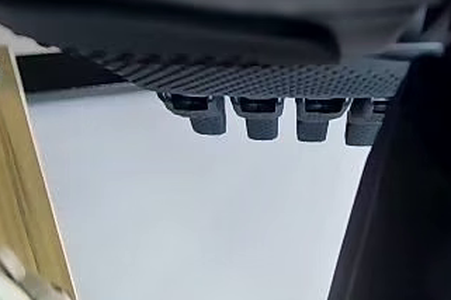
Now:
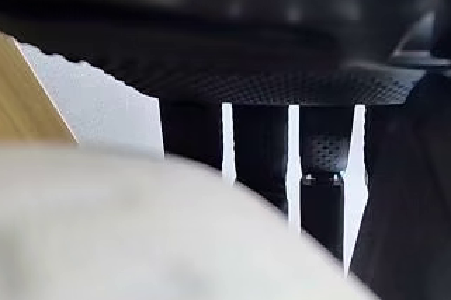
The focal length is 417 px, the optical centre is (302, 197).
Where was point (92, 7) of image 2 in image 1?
on the gripper
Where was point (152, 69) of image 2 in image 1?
on the gripper
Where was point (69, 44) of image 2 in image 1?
on the gripper
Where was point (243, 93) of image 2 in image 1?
on the gripper
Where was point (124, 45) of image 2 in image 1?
on the gripper
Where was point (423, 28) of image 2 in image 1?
on the gripper
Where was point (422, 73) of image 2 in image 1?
on the gripper
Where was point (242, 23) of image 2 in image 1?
on the gripper
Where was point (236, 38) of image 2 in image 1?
on the gripper
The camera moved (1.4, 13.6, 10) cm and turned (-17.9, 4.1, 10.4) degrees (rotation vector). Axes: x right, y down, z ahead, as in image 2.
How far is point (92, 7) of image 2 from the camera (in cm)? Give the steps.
In image 1: it moves with the camera, so can't triangulate
Estimated depth ≈ 5.4 cm
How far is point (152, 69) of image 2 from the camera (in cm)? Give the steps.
In image 1: it moves with the camera, so can't triangulate
Estimated depth ≈ 6.8 cm
